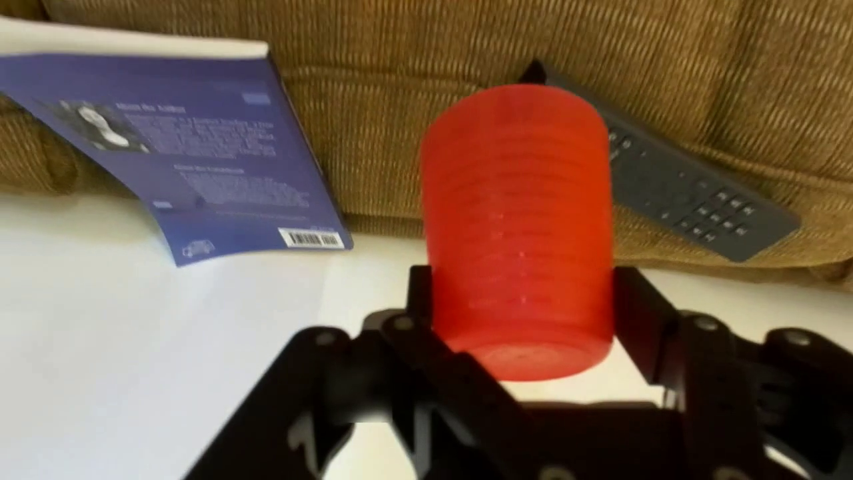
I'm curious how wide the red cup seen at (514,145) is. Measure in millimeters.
My estimate is 60 mm.
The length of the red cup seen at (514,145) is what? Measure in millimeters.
I'd put the red cup seen at (514,145) at 95 mm.
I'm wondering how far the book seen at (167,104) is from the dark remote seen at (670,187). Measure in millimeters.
The distance is about 287 mm.
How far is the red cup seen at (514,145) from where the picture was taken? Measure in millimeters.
It's 151 mm away.
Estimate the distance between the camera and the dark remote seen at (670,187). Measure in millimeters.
I'd estimate 282 mm.
